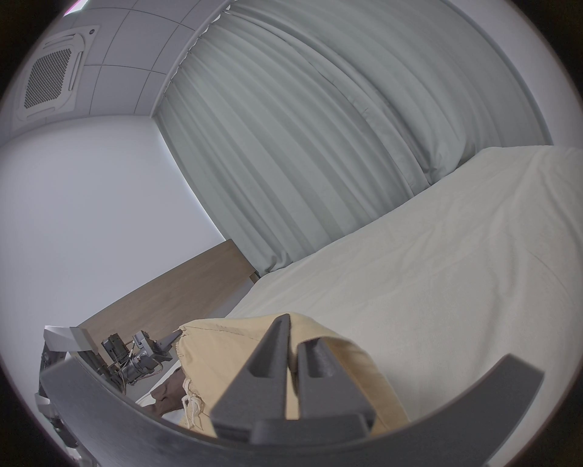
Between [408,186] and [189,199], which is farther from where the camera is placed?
[189,199]

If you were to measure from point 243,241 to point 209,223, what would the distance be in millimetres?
422

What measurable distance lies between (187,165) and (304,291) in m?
1.570

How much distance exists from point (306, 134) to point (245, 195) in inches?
25.52

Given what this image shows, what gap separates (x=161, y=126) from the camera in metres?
1.331

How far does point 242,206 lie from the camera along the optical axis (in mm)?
1282

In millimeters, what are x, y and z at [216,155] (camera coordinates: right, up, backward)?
(-641, 674, -1198)

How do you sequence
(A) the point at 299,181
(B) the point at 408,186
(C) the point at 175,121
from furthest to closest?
(C) the point at 175,121
(A) the point at 299,181
(B) the point at 408,186

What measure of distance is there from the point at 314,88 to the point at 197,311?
1645 mm

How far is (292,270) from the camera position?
1.073 meters

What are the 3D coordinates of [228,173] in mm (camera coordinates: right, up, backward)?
(-528, 505, -1225)

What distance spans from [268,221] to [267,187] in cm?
25.8

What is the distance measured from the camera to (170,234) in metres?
1.111

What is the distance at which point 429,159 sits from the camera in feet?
2.209

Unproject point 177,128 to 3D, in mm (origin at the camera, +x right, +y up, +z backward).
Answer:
(-1198, 1113, -1241)

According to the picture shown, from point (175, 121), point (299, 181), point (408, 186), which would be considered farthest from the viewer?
point (175, 121)

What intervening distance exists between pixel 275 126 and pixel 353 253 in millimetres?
944

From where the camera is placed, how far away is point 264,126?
37.33 inches

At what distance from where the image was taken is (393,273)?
0.380 meters

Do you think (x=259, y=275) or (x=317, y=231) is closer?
(x=317, y=231)

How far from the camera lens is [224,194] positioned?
1275mm

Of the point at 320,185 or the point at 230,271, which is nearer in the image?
the point at 320,185

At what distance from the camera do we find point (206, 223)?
1417 millimetres
